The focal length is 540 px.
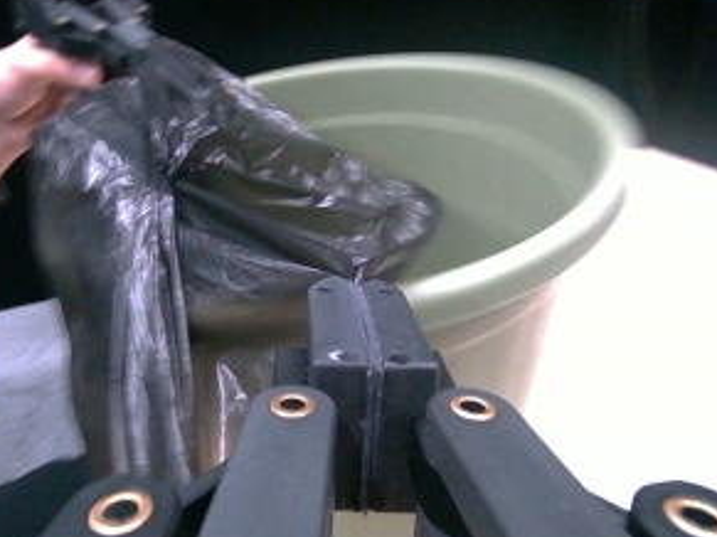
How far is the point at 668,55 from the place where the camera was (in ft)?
5.082

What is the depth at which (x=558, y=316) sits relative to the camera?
15.98 inches

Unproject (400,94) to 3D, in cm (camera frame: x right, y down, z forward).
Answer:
(2.2, -9.3, 29.2)

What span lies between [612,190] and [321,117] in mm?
178

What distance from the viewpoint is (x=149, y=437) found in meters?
0.119

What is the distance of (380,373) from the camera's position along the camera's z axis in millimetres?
75

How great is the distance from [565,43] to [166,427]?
1741mm

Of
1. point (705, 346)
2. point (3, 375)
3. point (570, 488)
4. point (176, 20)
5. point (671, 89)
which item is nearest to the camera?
point (570, 488)

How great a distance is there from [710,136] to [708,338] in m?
1.460

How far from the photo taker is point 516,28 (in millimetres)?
1500

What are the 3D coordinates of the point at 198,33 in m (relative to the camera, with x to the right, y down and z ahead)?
(-0.347, -0.510, 1.134)

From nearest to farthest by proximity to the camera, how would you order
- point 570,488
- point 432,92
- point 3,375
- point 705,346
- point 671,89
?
1. point 570,488
2. point 432,92
3. point 705,346
4. point 3,375
5. point 671,89

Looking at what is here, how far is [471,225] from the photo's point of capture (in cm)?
29.0

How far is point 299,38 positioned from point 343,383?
1299mm

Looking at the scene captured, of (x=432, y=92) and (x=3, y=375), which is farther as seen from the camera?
(x=3, y=375)

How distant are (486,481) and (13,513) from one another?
1.433ft

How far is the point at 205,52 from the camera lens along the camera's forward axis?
1.163m

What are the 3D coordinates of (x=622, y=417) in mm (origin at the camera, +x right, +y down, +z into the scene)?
(153, 88, 331)

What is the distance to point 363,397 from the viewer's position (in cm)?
7.6

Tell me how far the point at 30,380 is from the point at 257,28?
41.18 inches

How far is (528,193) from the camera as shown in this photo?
0.254m

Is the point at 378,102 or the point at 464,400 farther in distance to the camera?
the point at 378,102
